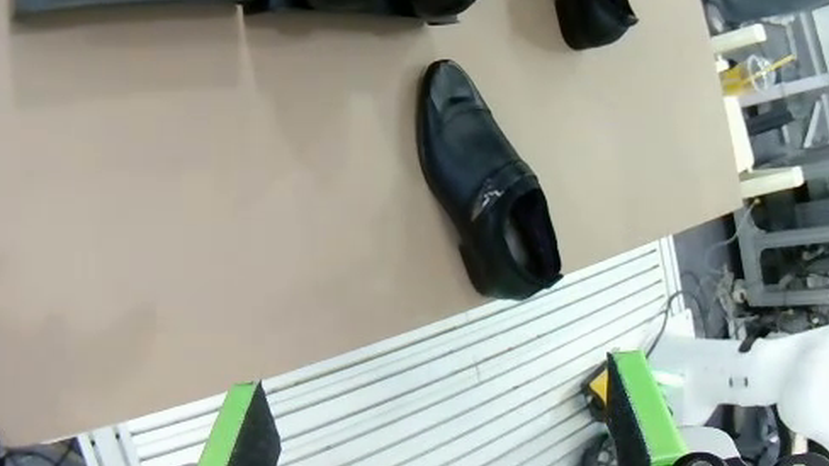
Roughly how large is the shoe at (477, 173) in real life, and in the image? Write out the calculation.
Real span ≈ 26.9 cm
Opposite edges: (430, 66), (531, 292)
Span in pixels = sqrt((531 - 430)^2 + (292 - 66)^2) = 248 px
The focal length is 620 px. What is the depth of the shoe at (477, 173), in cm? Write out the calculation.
Depth = focal length * real span / span in pixels = 620 * 26.9 / 248 = 67.2 cm
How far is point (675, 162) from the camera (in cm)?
95.6
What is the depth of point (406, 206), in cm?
65.5
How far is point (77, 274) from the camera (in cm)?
46.1
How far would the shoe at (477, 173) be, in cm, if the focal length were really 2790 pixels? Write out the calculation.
Depth = focal length * real span / span in pixels = 2790 * 26.9 / 248 = 302.6 cm
